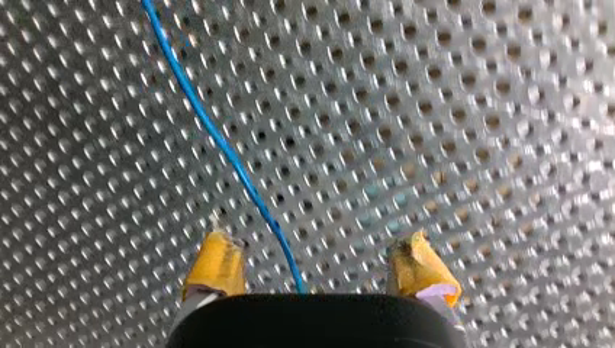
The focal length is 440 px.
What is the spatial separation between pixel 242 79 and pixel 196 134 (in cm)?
5.1

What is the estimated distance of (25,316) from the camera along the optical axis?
0.370 m

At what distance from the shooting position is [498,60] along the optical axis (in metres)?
0.255

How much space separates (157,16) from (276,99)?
0.093 metres

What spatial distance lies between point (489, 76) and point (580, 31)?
0.052m

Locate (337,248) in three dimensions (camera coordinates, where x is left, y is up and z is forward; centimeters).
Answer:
(-2.0, -4.4, 30.5)

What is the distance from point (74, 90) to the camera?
306mm

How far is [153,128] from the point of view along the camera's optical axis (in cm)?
30.4

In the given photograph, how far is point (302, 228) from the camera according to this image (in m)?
0.306

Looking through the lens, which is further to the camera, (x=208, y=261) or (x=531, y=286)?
(x=531, y=286)

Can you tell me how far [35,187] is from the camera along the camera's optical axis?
1.094 ft

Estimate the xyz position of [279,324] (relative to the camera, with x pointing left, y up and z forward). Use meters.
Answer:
(0.006, -0.027, 0.086)

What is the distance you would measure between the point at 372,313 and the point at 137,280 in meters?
0.295

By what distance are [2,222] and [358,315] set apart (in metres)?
0.363

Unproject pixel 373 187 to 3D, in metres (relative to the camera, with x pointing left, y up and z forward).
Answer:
(-0.043, -0.001, 0.289)

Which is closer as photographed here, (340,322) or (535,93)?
(340,322)

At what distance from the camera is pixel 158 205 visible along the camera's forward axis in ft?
1.049

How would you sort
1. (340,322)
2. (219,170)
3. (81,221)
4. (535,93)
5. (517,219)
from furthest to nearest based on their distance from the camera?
1. (81,221)
2. (219,170)
3. (517,219)
4. (535,93)
5. (340,322)

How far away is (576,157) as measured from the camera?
0.262 meters

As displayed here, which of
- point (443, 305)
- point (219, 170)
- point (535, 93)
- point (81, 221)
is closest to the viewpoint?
point (443, 305)

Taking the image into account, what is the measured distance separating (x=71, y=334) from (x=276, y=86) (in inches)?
10.72

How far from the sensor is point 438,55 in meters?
0.260

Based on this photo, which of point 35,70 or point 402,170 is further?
point 35,70
